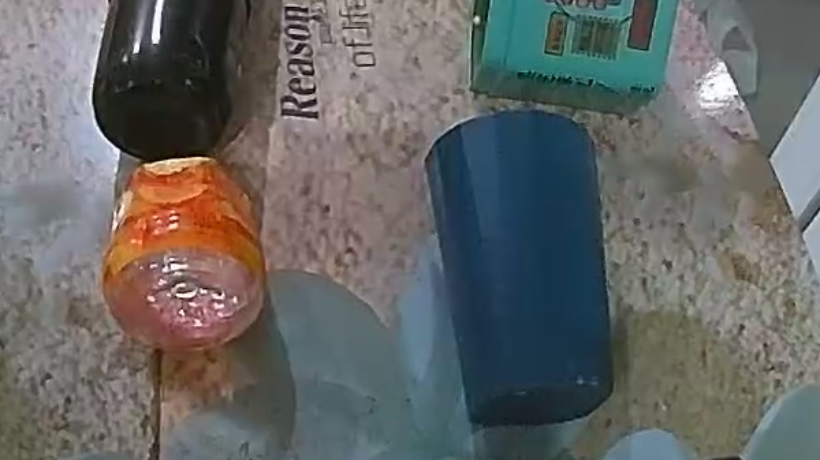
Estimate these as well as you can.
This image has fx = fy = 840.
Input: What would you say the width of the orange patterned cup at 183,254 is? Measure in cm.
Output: 6.2 centimeters
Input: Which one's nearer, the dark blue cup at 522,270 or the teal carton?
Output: the dark blue cup
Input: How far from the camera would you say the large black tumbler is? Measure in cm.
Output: 37.3 centimeters
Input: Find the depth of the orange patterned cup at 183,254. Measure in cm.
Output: 30.9 centimeters
